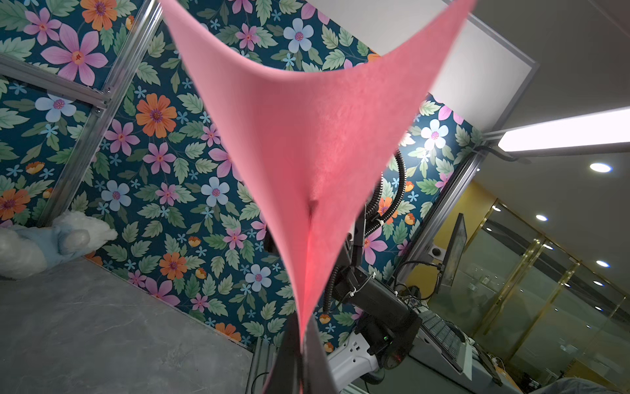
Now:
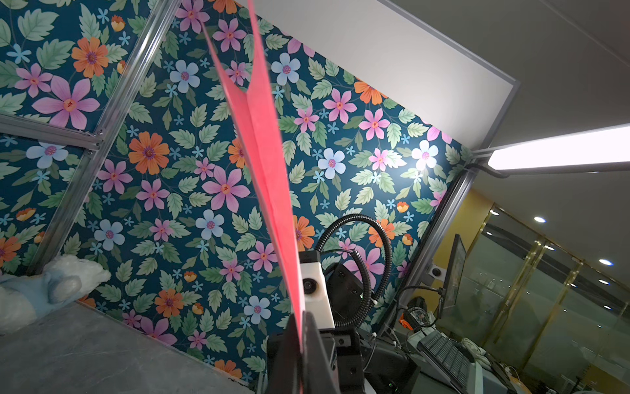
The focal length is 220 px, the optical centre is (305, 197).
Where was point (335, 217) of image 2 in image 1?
hidden
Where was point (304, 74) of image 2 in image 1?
[317, 42]
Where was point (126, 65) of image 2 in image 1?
[134, 21]
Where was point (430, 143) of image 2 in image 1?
[441, 122]
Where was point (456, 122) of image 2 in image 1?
[469, 102]
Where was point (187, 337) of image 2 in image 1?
[190, 299]
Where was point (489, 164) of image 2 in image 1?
[499, 145]
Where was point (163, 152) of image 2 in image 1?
[170, 115]
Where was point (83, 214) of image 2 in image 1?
[91, 173]
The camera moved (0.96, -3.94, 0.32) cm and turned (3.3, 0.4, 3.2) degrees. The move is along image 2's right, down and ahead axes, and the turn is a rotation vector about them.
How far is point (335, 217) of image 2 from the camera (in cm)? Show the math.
Match in image 1: hidden, so can't triangulate
Depth by eye ≈ 69.8 cm
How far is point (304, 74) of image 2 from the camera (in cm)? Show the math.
Match in image 1: (317, 42)
Lens distortion: small, but non-square pixels can throw off triangulation
Depth by eye ≈ 66.1 cm
